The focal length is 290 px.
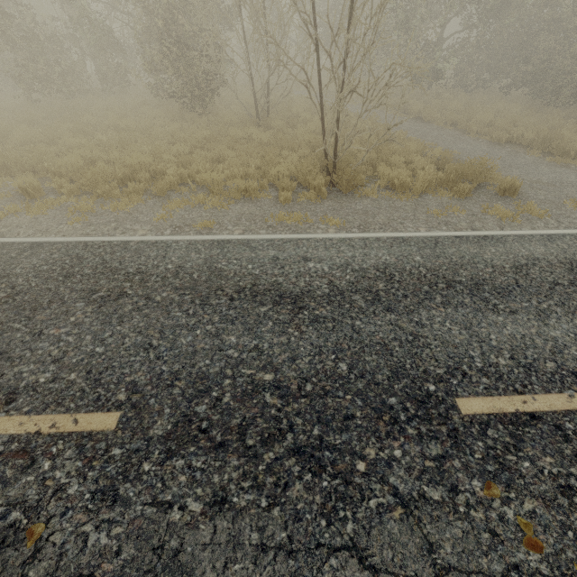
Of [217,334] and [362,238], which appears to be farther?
[362,238]

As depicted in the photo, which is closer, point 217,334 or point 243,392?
point 243,392

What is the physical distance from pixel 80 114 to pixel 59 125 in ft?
9.98

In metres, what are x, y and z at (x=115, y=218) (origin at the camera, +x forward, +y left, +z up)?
(6.50, 3.89, 1.57)

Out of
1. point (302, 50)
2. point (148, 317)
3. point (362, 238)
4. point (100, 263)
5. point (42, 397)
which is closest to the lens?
point (42, 397)

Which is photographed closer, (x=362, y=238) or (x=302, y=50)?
(x=362, y=238)

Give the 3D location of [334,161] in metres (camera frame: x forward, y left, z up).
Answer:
(7.54, -1.19, 3.31)

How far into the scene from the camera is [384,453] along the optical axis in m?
2.68

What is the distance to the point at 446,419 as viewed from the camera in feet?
9.59

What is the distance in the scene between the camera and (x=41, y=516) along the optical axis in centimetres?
231

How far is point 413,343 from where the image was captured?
11.9 feet

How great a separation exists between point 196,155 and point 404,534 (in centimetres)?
987

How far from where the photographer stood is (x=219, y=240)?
5582 mm

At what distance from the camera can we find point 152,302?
13.6 ft

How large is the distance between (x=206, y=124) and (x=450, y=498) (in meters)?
14.1

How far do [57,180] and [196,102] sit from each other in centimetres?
796

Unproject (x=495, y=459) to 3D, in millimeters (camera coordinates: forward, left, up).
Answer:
(2660, -1908, -1575)

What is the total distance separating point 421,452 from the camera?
2695 millimetres

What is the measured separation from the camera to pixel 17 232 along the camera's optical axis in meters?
5.96

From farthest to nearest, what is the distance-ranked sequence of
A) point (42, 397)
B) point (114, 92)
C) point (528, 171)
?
point (114, 92)
point (528, 171)
point (42, 397)

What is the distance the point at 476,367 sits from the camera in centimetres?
339

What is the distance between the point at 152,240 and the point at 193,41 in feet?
41.6

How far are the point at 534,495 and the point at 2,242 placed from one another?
8490 mm
